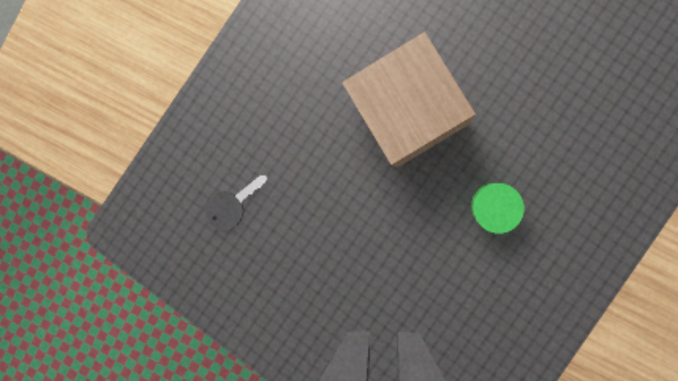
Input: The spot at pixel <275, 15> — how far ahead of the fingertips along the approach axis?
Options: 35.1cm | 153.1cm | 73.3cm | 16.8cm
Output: 35.1cm
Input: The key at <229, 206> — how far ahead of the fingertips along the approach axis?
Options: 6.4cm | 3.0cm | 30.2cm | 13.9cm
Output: 30.2cm
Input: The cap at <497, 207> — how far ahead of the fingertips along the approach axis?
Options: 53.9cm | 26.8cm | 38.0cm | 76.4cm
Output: 26.8cm
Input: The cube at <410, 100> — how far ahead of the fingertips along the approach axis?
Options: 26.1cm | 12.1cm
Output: 26.1cm
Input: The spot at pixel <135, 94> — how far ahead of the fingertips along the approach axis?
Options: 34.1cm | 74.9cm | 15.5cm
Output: 34.1cm
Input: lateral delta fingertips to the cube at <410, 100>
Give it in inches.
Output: right: 0.5in
